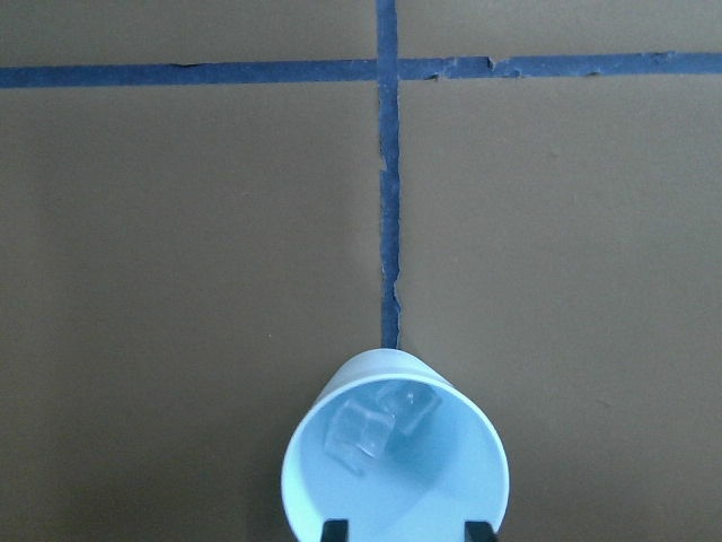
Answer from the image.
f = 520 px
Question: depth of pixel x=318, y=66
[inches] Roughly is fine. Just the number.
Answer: 10

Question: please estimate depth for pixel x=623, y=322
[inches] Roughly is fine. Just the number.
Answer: 10

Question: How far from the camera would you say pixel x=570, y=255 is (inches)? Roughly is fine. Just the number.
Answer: 10

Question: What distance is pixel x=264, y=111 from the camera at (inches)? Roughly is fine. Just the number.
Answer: 10

